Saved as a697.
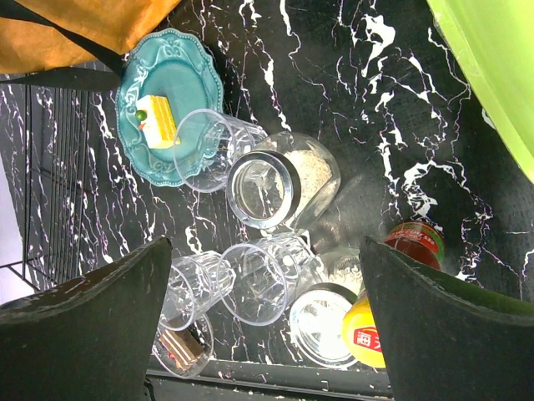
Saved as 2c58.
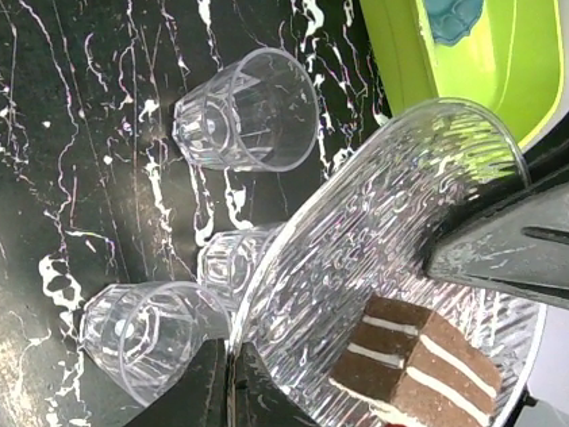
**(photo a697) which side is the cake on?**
Left.

